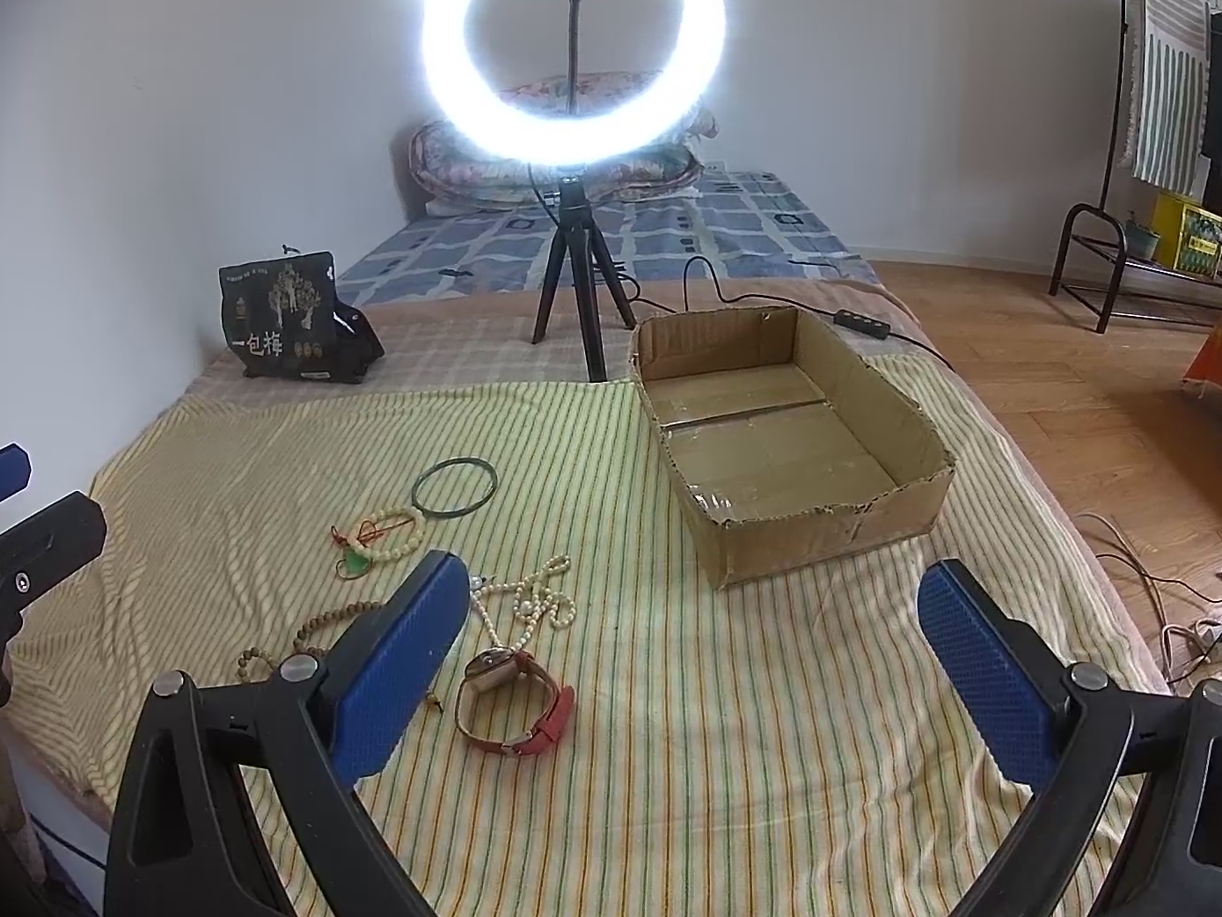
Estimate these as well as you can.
Question: What's the spatial distance between the striped cloth near column 770, row 752 and the cardboard box near column 799, row 458? Round it.
Answer: 0.23 metres

Question: How wide does the cardboard box near column 799, row 458 measure? Round it.
Answer: 0.18 metres

Question: From the tripod near column 579, row 239, how far is the red-strapped watch near column 491, row 669? Round it.
Answer: 0.39 metres

Question: From where the camera stands, is the striped cloth near column 770, row 752 or the cardboard box near column 799, row 458 closer?
Answer: The striped cloth

Question: Can you tell how far the red-strapped watch near column 491, row 669 is from the camera? Round it.
Answer: 0.25 metres

